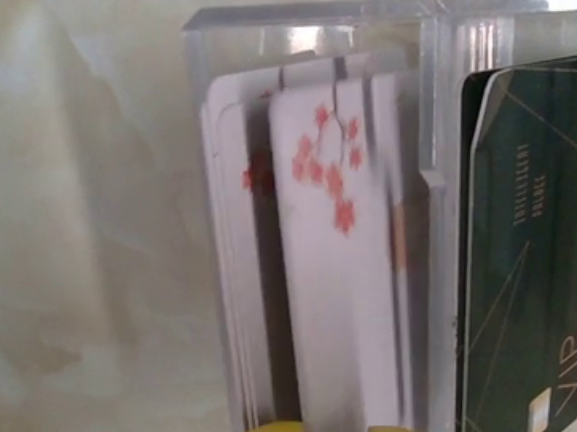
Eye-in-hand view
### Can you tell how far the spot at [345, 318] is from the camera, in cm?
about 9.6 centimeters

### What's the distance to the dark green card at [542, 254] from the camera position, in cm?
about 11.5 centimeters

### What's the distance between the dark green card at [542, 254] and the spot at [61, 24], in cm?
about 11.8 centimeters

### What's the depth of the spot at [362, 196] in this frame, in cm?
about 9.6 centimeters

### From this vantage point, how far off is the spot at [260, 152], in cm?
about 8.8 centimeters

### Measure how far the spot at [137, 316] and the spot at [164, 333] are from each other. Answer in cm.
about 0.9 centimeters

